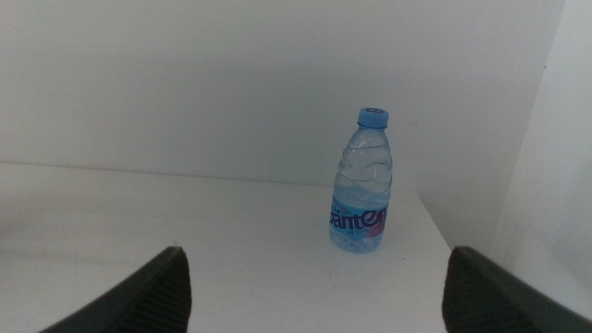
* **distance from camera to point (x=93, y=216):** 0.500 meters
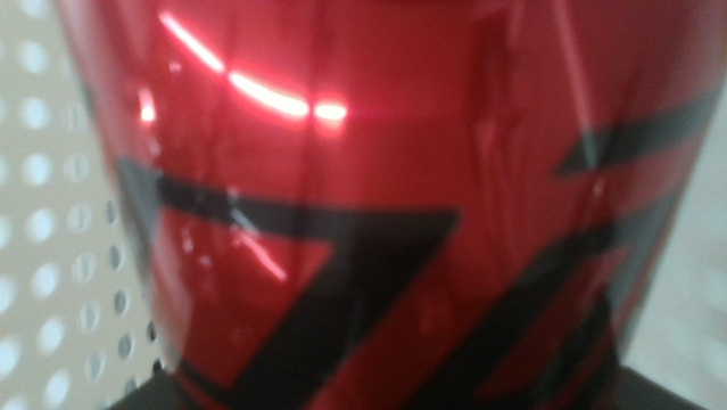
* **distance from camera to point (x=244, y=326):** 0.103 meters
